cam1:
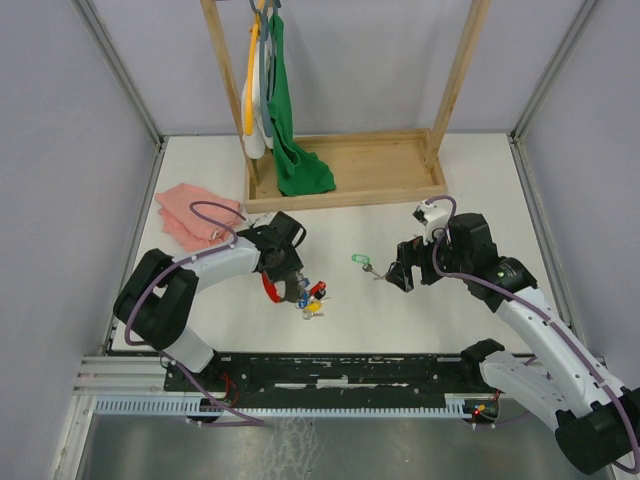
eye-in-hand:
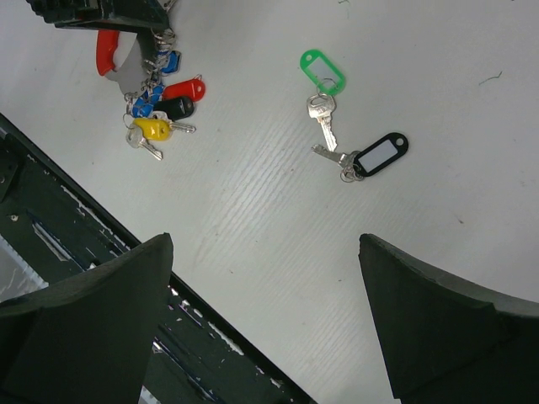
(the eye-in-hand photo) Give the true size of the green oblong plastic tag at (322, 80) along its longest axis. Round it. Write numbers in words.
two inches
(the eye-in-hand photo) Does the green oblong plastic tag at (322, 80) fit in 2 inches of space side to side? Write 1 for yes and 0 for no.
1
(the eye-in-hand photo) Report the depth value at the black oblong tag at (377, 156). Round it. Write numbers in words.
eleven inches
